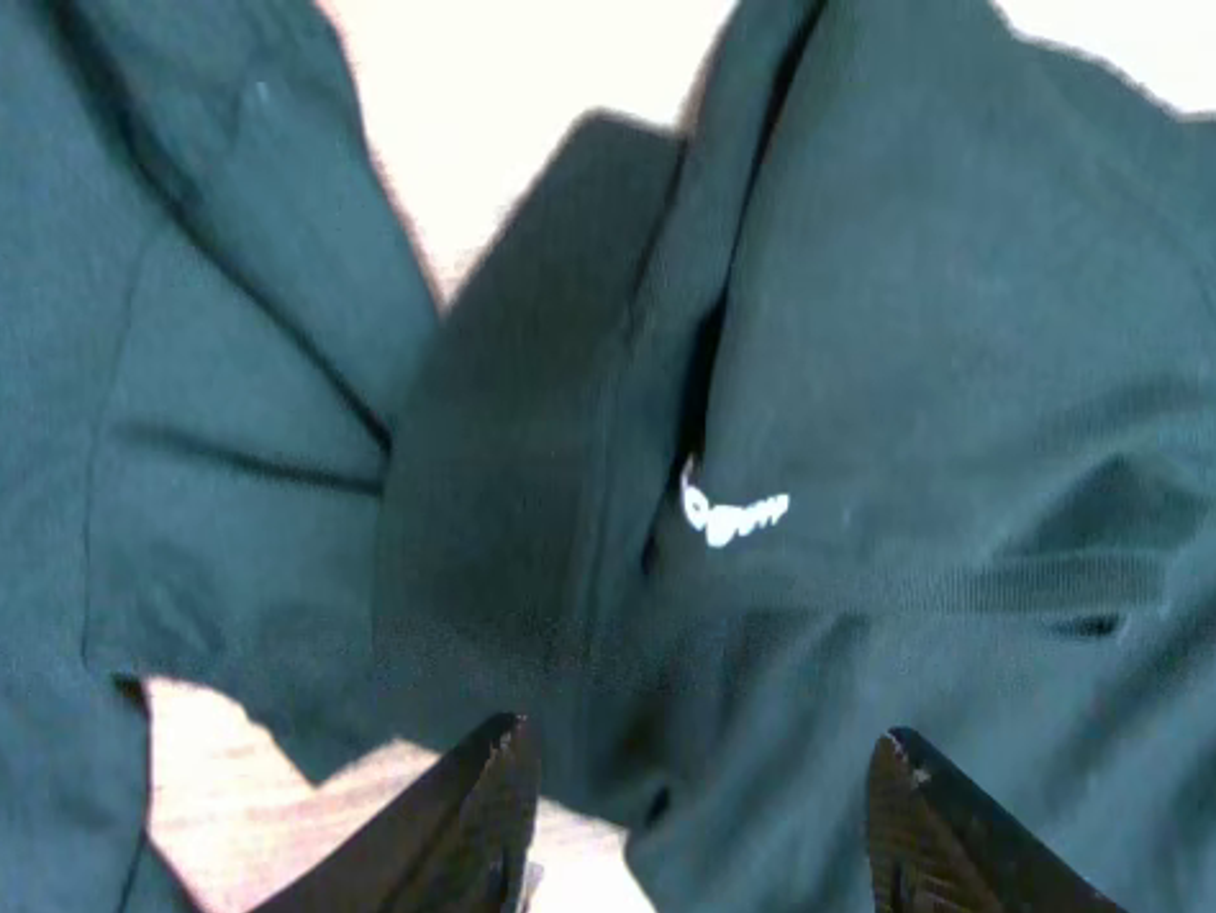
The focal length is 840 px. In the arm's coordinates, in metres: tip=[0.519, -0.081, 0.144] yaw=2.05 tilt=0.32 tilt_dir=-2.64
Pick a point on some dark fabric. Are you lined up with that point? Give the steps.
Dark fabric: at (160, 306)
Going straight down, the gripper lands at: (707, 527)
Offset right in the picture ≈ -0.143 m
Offset up in the picture ≈ 0.055 m
Picture right, in the arm's axes = (cos(yaw), sin(yaw)) = (cos(2.05), sin(2.05)) = (-0.461, 0.887)
Picture up, in the arm's axes = (-sin(yaw), cos(yaw)) = (-0.887, -0.461)
Move = offset right × picture right + offset up × picture up = -0.143 × (-0.461, 0.887) + 0.055 × (-0.887, -0.461) = (0.017, -0.152) m
New position = tip + move = (0.519, -0.081) + (0.017, -0.152) = (0.536, -0.233) m
Length of the move = √(0.017² + (-0.152)²) = 0.153 m
Lined up (within 0.02 m)? 0.153 ≥ 0.02, so no
